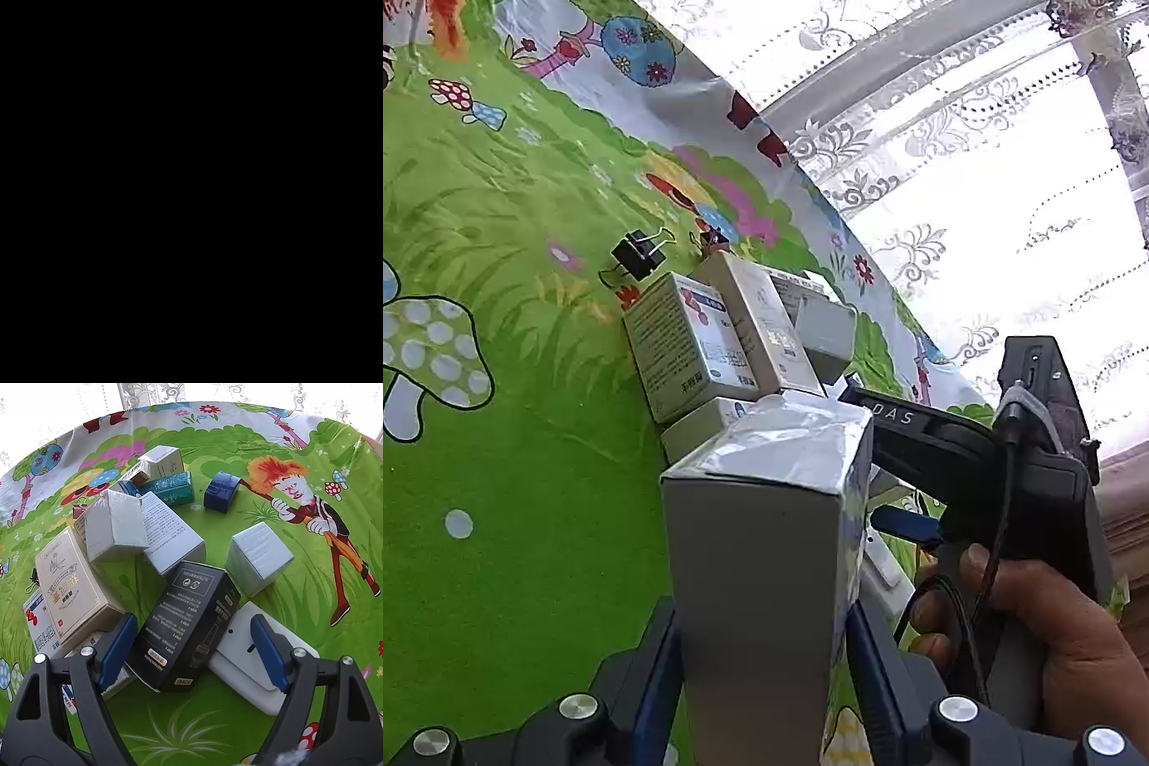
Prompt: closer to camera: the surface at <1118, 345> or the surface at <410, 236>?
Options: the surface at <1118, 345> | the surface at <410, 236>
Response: the surface at <410, 236>

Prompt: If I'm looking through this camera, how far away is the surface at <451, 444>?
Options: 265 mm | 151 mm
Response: 151 mm

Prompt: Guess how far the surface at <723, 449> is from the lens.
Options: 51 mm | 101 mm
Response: 101 mm

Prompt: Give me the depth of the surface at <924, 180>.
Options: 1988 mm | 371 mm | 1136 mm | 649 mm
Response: 649 mm

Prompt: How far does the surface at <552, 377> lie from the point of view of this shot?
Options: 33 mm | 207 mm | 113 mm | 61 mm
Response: 207 mm

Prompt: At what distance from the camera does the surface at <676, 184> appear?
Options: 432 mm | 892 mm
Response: 432 mm

